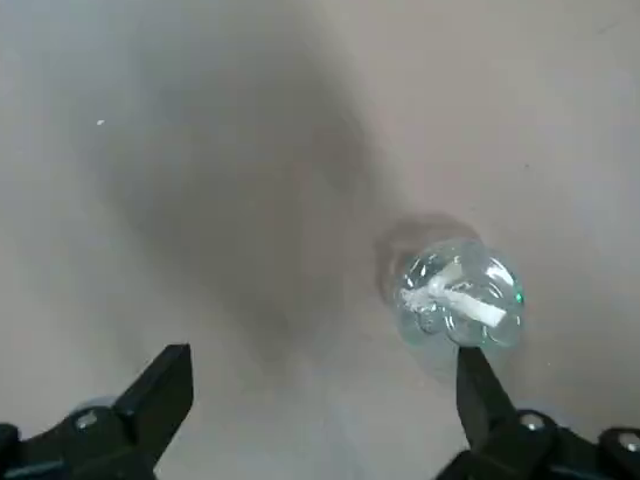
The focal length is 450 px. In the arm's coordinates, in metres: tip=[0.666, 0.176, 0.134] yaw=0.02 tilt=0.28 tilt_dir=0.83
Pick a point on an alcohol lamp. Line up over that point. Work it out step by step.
Alcohol lamp: pixel (457, 296)
Spot straight below the gripper: (301, 301)
Gap right in the image ≈ 0.101 m
Gap up in the image ≈ 0.002 m
Image right, in the arm's axes = (cos(yaw), sin(yaw)) = (cos(0.02), sin(0.02)) = (1.000, 0.020)
Image up, in the arm's axes = (-sin(yaw), cos(yaw)) = (-0.020, 1.000)
Move = gap right * image right + gap up * image up = 0.101 * (1.000, 0.020) + 0.002 * (-0.020, 1.000) = (0.101, 0.004) m
Goal = tip + move = (0.666, 0.176) + (0.101, 0.004) = (0.767, 0.180) m
Length of the move = sqrt(0.101^2 + 0.004^2) = 0.101 m
Already lined up (within 0.02 m)? 0.101 >= 0.02, so no
